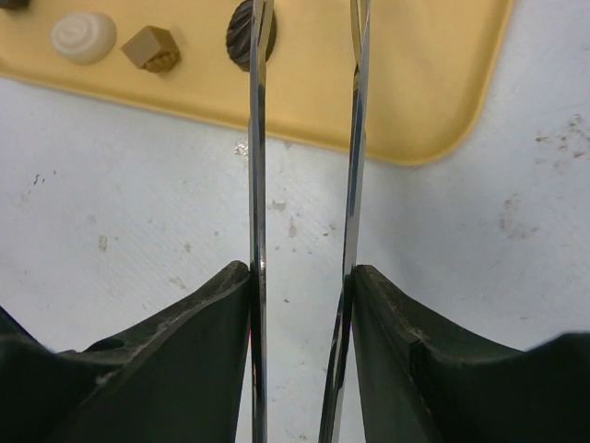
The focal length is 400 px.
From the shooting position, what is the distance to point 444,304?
0.746 ft

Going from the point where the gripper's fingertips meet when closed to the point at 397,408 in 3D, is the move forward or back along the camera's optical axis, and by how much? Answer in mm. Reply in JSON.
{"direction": "back", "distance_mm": 76}

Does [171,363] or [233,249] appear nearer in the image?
[171,363]

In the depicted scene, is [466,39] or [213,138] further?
[213,138]

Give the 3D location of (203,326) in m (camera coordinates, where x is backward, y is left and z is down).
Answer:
(-0.085, 0.019, 0.022)

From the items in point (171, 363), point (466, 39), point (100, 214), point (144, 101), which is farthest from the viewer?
point (100, 214)

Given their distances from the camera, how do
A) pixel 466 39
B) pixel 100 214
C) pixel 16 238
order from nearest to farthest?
pixel 466 39 → pixel 100 214 → pixel 16 238

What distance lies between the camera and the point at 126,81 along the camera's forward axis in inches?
9.42

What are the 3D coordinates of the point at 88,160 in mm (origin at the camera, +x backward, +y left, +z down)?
(-262, 133, -40)

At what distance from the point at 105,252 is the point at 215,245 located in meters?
0.08

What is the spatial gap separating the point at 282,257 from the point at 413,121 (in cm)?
10.9

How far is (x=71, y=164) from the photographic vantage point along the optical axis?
265mm

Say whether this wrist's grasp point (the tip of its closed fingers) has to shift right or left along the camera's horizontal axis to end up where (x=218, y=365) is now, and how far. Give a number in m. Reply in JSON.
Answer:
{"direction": "left", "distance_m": 0.020}

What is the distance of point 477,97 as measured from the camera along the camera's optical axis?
18.8 cm

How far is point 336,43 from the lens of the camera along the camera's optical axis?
20.7 cm

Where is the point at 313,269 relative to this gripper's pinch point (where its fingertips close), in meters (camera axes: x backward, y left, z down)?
(-0.092, -0.009, 0.011)

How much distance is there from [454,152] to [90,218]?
0.761 feet

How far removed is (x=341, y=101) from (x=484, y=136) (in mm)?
76

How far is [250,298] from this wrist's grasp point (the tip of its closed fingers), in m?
0.02

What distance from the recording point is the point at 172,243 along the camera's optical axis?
0.856 feet

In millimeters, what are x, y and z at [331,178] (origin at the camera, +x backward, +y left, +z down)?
(-226, -21, -24)

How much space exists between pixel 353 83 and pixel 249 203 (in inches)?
3.54

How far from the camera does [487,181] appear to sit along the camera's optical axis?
0.21m

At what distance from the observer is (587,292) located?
207 millimetres

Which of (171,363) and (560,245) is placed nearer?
(171,363)

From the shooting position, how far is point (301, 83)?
0.707 feet

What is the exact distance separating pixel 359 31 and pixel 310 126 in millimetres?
54
